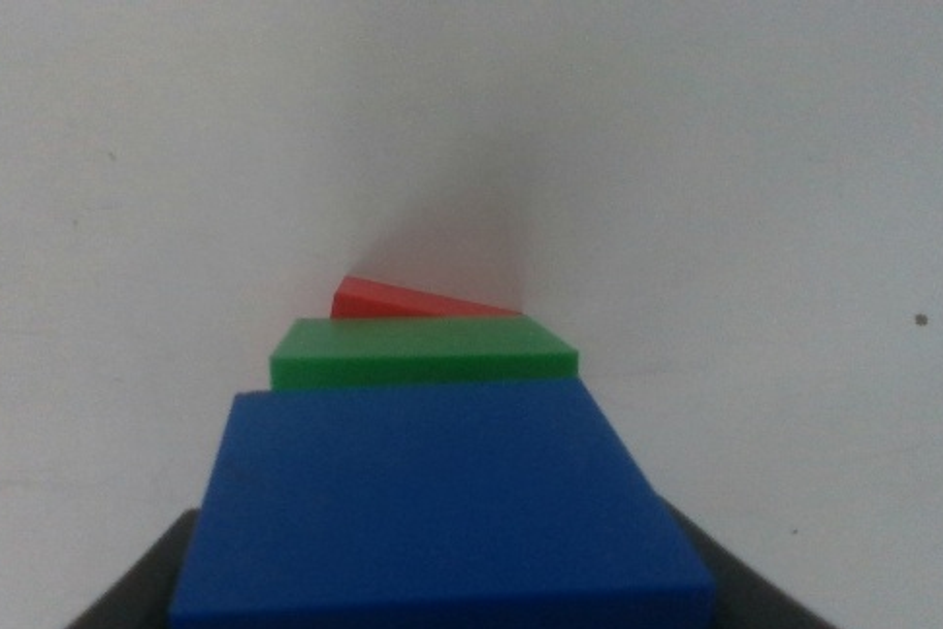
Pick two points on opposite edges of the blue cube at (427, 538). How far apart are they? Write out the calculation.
Actual span ≈ 5.8 cm
Opposite edges: (193, 538), (683, 538)
Span in the image = 683 − 193 = 490 px
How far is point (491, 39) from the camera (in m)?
0.23
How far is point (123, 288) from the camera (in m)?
0.23
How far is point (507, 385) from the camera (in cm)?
16.8
